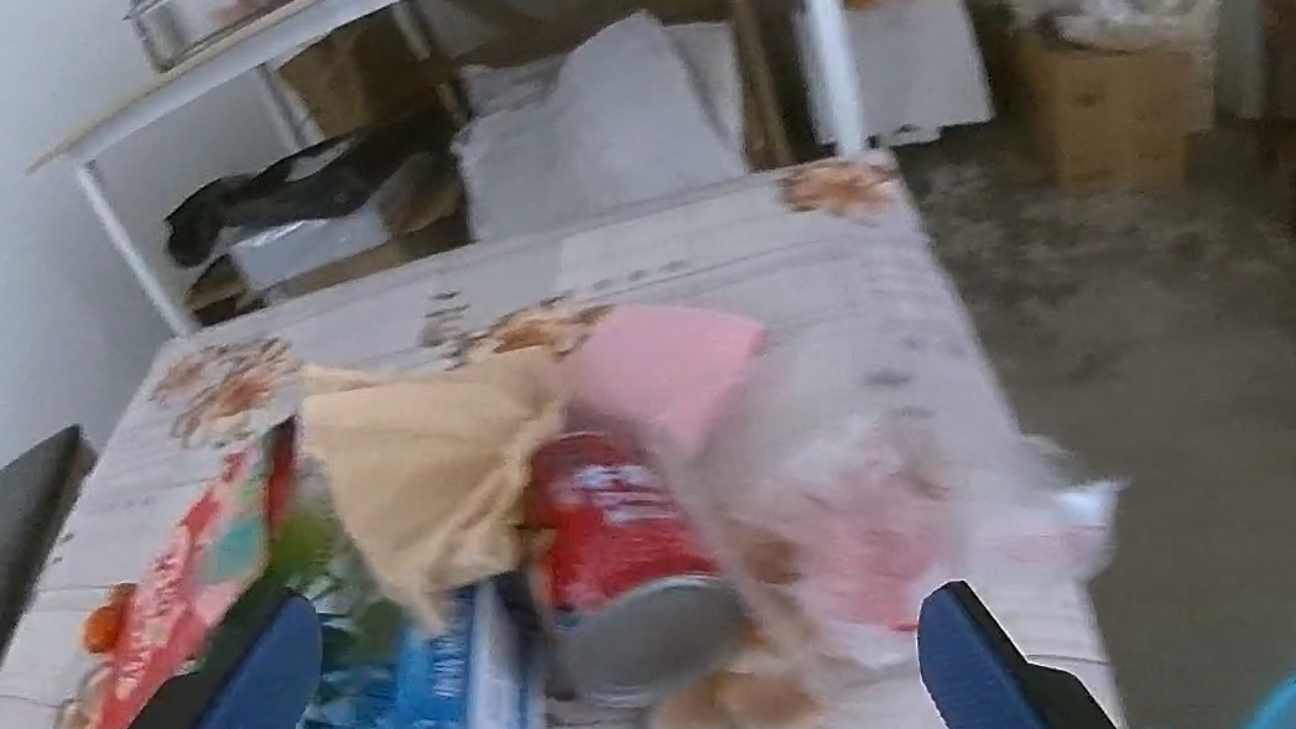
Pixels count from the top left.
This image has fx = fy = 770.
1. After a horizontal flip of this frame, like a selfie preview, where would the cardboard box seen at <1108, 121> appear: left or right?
Left
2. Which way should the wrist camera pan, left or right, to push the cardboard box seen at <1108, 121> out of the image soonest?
Left
